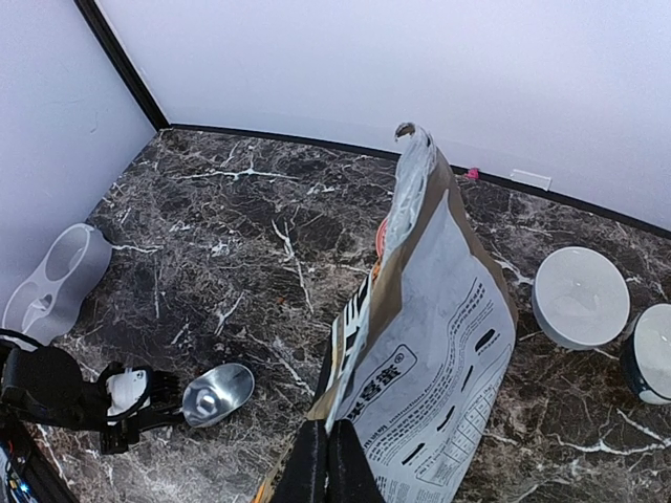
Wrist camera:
Determine whether the point at 84,456 is positioned farther from the camera than the point at 48,244. No
Determine whether the point at 474,327 is positioned farther from the camera than the point at 556,267. No
In this picture, how far from the camera is the point at 154,486? 35.6 centimeters
Next, the distance between the point at 556,267 and the point at 526,392. 14.3 centimeters
